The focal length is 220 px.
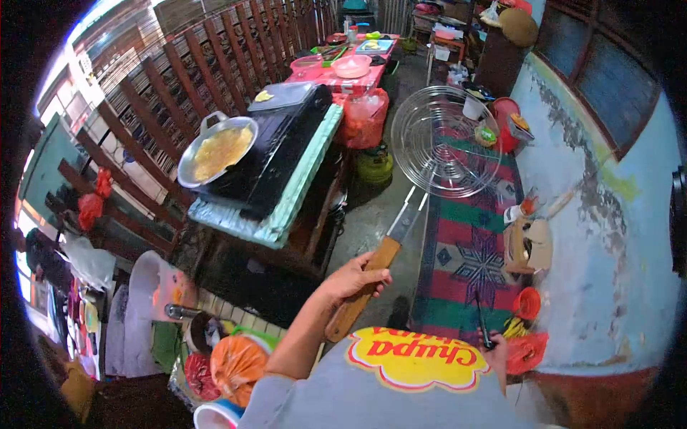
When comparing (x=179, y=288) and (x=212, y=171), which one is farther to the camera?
(x=179, y=288)

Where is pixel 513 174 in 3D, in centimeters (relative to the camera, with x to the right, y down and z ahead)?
(140.8, -42.1, 151.0)

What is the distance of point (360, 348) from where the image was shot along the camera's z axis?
0.846 ft

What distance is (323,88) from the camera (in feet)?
2.929

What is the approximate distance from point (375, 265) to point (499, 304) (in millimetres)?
1138

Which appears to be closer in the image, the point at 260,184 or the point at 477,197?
the point at 260,184

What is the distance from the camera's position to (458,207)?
4.732ft

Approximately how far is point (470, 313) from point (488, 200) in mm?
869

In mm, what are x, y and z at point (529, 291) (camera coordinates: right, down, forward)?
(1104, 431, 987)

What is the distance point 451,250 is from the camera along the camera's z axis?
129.6 cm

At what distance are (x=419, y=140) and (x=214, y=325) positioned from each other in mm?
914

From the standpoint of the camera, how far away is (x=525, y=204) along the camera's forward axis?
3.747ft

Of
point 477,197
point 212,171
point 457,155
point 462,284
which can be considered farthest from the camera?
point 477,197

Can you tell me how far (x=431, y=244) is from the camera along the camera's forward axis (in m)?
1.342

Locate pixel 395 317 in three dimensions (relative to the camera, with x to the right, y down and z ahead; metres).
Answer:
(0.247, 0.543, 1.162)

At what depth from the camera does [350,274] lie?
35.1cm

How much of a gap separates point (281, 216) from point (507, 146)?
6.356 feet

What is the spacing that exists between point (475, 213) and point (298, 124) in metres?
1.303

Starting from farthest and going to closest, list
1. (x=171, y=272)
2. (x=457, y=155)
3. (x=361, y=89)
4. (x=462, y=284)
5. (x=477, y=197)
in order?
(x=477, y=197)
(x=462, y=284)
(x=361, y=89)
(x=171, y=272)
(x=457, y=155)

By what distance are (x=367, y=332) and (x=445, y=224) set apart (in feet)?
4.117

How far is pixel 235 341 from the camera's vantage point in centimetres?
48.5

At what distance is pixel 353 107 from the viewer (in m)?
0.992
